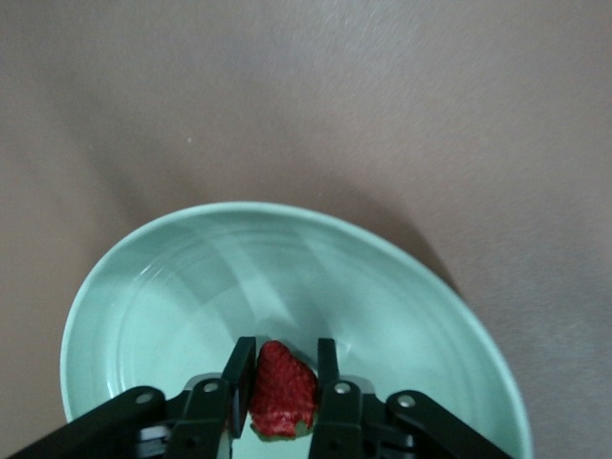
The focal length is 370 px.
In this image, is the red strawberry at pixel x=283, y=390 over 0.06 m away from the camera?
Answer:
Yes.
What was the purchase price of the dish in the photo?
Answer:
The photo cannot tell.
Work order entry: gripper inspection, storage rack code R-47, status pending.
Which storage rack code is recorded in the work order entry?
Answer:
The recorded storage rack code is R-47.
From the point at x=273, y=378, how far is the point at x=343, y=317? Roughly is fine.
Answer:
Approx. 0.04 m.
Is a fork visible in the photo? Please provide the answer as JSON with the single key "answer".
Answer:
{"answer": "no"}
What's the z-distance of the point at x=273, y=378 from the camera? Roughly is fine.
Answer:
Approx. 0.14 m.
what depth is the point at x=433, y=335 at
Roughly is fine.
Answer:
Approx. 0.14 m.
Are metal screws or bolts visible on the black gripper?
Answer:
Yes, they are visible.
